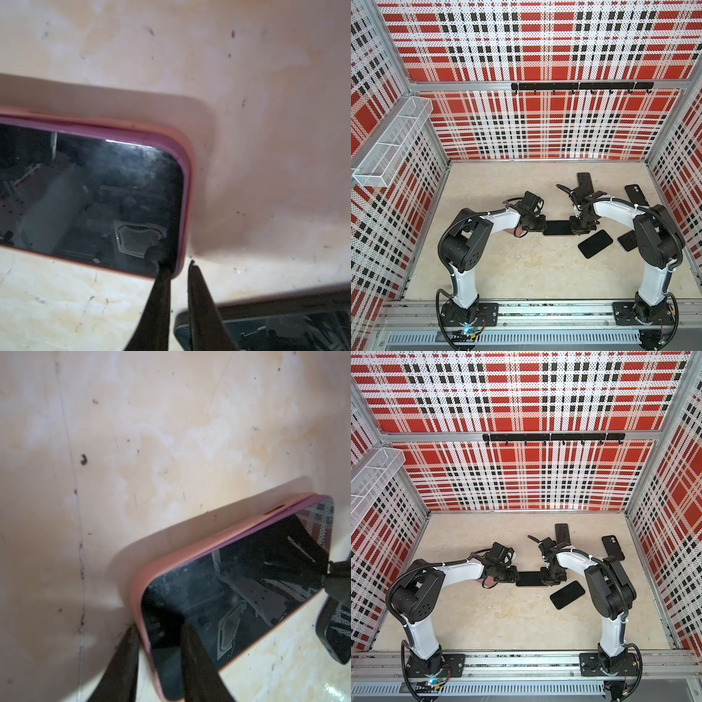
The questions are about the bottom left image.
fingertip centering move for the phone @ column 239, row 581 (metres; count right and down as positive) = [+0.045, -0.012]
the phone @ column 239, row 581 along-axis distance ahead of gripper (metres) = 0.022
